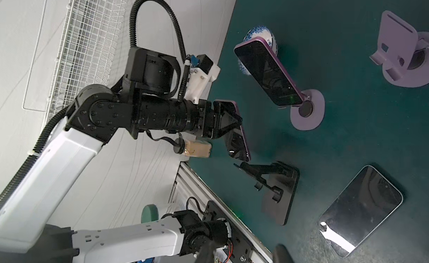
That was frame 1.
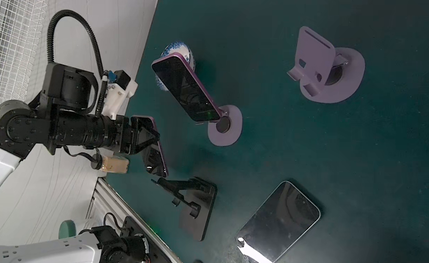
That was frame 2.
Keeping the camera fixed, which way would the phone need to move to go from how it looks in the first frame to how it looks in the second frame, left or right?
left
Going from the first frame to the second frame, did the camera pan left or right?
right
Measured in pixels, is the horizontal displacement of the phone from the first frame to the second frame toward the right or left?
left
